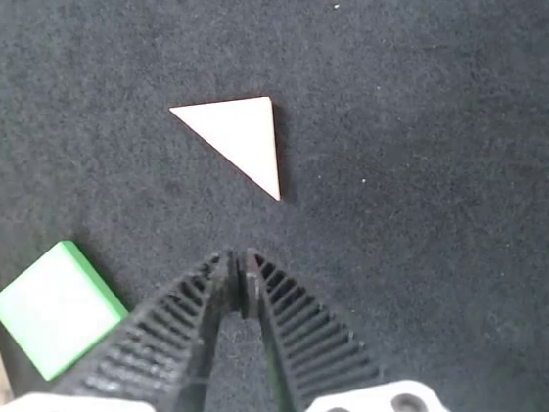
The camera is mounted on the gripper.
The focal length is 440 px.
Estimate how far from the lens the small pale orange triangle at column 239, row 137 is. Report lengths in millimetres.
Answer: 161 mm.
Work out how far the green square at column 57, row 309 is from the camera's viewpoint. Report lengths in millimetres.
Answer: 157 mm.
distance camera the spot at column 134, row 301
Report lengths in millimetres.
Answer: 166 mm.
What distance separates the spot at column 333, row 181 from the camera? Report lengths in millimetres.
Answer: 160 mm.
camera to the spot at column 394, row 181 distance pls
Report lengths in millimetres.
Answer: 159 mm.
